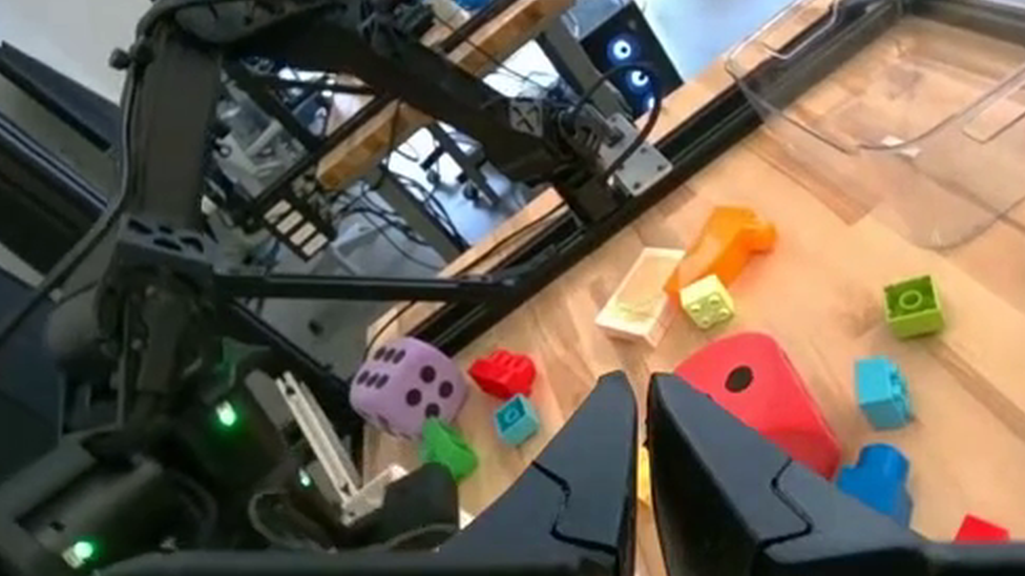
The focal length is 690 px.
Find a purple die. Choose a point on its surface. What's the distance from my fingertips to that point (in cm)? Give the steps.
Where the fingertips would meet: pixel (653, 414), depth ~ 10.9 cm
Purple die: pixel (410, 387), depth ~ 64.1 cm
Ahead = object depth - fingertip depth = 64.1 - 10.9 = 53.2 cm
Right of the fingertips ~ -17.6 cm
Down from the fingertips ~ 6.6 cm
Distance = sqrt(ahead**2 + right**2 + down**2) = sqrt(53.2**2 + (-17.6)**2 + 6.6**2) = 56.4 cm
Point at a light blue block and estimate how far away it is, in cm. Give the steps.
Position in the image: (881, 385)
Edge pixels: (877, 359), (888, 427)
Size in pixels = sqrt((888 - 877)**2 + (427 - 359)**2) = 69 px
Real size ~ 4.1 cm
Depth = focal length * real size / size in pixels = 690 * 4.1 / 69 = 41.0 cm
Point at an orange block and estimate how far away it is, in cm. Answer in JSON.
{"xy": [738, 236], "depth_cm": 56.8}
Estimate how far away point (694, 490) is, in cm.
7.9
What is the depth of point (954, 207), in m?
0.453
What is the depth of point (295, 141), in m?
1.784
